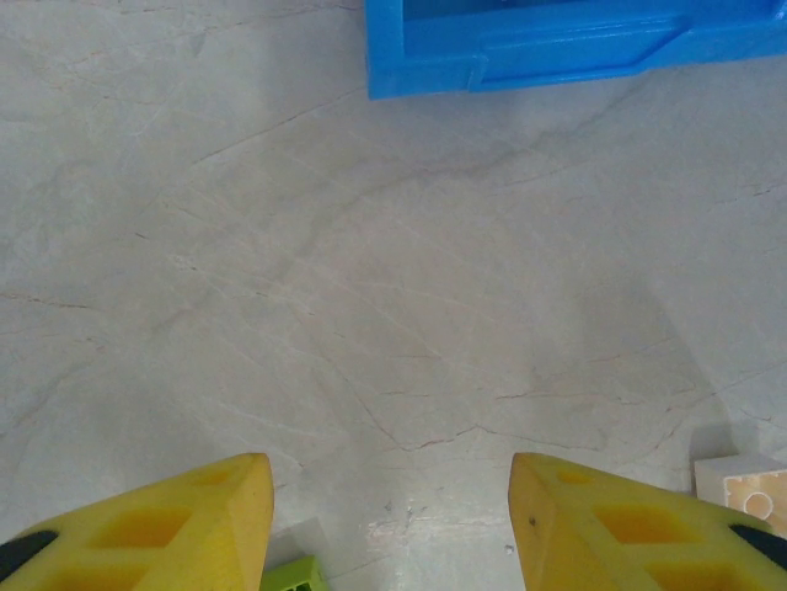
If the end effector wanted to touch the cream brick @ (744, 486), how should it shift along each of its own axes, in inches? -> Right 6.2 inches / down 3.7 inches / forward 3.3 inches
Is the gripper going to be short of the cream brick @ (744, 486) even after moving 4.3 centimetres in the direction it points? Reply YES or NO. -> YES
